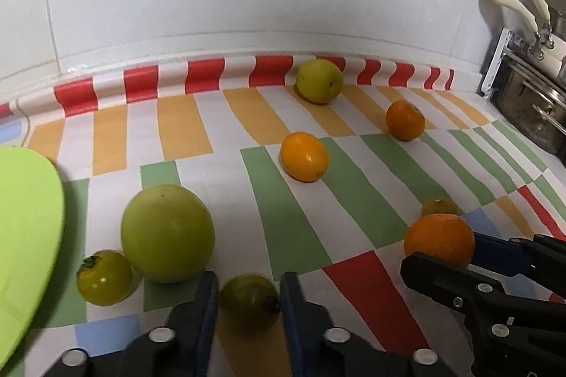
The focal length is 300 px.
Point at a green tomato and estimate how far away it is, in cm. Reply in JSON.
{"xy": [104, 276], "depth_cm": 12.3}
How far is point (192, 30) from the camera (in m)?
0.265
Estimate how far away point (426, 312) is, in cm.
14.1
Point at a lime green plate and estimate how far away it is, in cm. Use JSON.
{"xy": [3, 239], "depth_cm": 14.7}
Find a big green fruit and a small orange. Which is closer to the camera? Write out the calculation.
Big green fruit: pixel (168, 233), depth ≈ 12.8 cm
Small orange: pixel (304, 155), depth ≈ 19.4 cm
Depths: 12.8 < 19.4
Closer: big green fruit
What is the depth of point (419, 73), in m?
0.360
